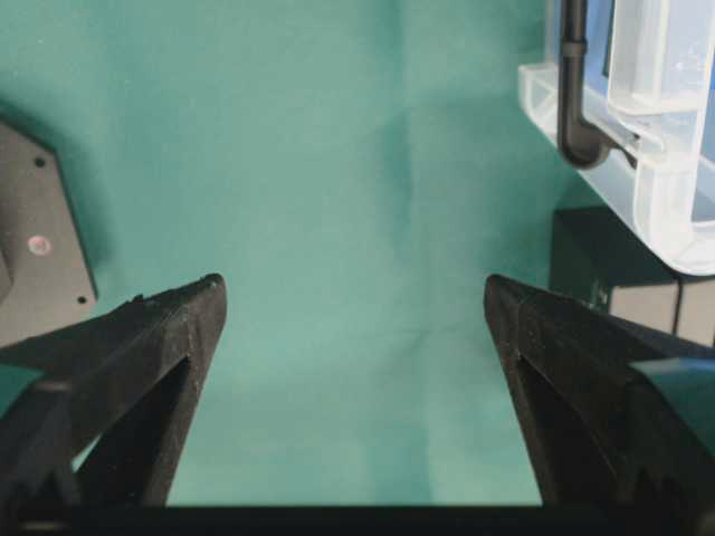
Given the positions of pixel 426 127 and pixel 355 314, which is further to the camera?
pixel 355 314

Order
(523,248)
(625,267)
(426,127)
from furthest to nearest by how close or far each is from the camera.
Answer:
(523,248)
(426,127)
(625,267)

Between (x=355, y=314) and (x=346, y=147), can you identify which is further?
(x=355, y=314)

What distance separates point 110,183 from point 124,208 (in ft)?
0.050

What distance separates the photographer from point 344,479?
0.488 m

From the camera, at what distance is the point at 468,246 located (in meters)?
0.408

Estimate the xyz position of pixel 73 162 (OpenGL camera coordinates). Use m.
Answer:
(-0.140, 0.052, -0.366)

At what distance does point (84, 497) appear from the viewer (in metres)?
0.123

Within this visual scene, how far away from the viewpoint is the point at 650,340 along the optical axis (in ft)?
0.383

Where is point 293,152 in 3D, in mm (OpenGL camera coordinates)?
(-27, 58, -373)

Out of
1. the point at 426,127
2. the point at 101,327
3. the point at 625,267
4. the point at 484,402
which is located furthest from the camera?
the point at 484,402

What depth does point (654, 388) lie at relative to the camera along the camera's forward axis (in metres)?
0.097

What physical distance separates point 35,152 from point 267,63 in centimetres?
12.0

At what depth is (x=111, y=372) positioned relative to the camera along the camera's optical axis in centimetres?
11.0

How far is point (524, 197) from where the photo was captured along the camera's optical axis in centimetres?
39.7

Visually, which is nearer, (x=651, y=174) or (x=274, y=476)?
(x=651, y=174)

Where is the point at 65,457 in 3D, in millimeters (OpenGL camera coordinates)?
(-39, -27, -99)

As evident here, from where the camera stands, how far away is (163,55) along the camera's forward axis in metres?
0.344

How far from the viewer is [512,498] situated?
0.508 meters

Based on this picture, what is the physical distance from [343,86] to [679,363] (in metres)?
0.279

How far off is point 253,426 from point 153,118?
0.208 metres

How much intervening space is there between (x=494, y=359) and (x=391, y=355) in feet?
0.215

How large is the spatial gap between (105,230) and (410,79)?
0.595ft
